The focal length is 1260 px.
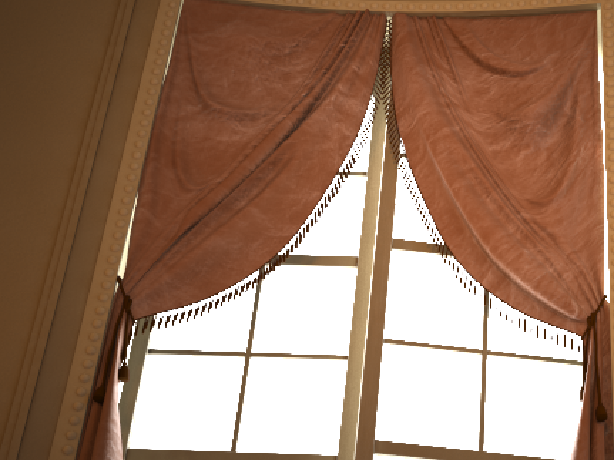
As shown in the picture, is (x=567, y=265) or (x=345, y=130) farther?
(x=345, y=130)

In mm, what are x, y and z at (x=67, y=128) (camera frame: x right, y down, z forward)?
(-669, -287, 3689)

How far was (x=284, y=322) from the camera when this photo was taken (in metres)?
3.63

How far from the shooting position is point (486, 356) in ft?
11.2

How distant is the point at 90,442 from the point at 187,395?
42cm

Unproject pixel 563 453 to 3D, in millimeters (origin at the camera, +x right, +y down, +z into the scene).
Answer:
(673, 590, 3282)

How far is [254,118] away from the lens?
3721 millimetres

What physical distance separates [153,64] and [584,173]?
1.33 m

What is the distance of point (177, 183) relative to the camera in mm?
3621

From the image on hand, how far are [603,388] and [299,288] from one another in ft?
3.16

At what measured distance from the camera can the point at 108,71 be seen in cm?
380

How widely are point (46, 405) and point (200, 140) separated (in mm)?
888

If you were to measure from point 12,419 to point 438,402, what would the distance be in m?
1.06

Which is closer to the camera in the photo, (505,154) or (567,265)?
(567,265)

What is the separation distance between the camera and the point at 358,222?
379cm

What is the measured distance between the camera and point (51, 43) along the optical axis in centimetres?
384

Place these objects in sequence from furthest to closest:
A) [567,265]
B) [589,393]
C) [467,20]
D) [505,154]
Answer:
[467,20], [505,154], [567,265], [589,393]

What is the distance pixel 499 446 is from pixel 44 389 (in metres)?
1.16

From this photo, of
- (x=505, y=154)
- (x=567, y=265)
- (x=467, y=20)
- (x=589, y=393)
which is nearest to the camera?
(x=589, y=393)

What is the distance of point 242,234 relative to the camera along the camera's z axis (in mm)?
3506

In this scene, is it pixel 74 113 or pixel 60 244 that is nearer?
pixel 60 244

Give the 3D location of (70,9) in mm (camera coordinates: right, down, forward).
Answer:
(-705, -667, 3921)

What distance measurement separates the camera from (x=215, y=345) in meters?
3.61
